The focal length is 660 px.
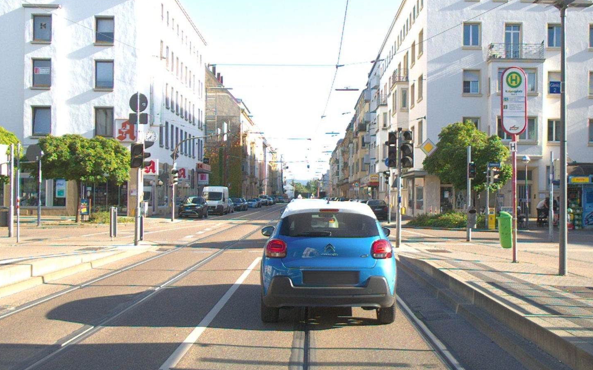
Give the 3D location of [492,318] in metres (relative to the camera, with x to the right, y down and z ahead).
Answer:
(2.33, 1.51, 7.79)

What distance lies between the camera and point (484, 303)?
8.57 meters

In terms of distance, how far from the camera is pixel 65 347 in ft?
22.8

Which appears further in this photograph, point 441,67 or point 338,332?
point 441,67

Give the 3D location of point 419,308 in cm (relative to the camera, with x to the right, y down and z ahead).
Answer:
(175, 167, 937)

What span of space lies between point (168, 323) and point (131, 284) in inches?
156

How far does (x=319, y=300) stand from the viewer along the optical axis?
7.61 metres

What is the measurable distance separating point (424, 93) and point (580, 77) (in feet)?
36.2

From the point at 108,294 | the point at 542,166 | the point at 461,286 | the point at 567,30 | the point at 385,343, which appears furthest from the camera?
the point at 542,166

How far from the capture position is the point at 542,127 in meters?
46.0

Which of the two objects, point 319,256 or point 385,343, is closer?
point 385,343

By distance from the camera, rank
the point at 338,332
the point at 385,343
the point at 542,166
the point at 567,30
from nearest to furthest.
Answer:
the point at 385,343 → the point at 338,332 → the point at 567,30 → the point at 542,166

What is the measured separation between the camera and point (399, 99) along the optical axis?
2170 inches

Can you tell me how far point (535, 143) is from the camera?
45.5 meters

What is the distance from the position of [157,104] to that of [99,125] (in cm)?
462

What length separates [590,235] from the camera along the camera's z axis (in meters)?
29.3

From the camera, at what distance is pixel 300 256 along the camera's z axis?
7756 mm

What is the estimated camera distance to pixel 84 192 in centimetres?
4768

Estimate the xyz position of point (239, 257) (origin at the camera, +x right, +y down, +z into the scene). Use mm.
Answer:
(-1424, 1752, 16902)

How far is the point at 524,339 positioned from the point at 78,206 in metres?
44.0

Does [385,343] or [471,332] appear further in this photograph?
[471,332]

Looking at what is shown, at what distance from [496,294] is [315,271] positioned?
2383 millimetres

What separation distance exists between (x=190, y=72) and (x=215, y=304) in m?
59.1
